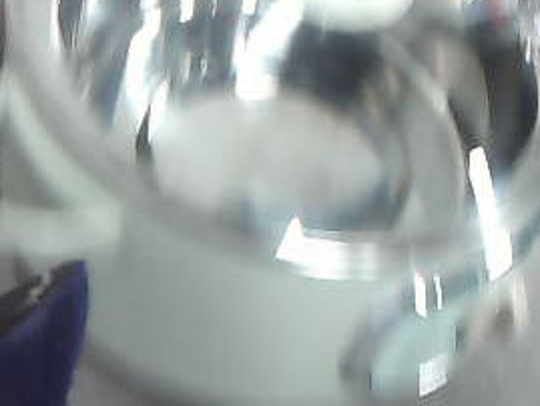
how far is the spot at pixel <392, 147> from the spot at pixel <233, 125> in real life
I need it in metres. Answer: Straight line: 0.087 metres.
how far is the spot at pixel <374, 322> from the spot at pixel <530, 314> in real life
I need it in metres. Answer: Straight line: 0.166 metres.
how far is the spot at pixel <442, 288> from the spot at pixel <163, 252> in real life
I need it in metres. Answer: Straight line: 0.103 metres.
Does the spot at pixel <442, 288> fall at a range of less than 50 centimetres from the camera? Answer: yes
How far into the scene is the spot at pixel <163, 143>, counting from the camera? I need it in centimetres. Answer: About 48.3 centimetres from the camera.
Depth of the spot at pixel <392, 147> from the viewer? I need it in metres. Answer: About 0.494 metres.
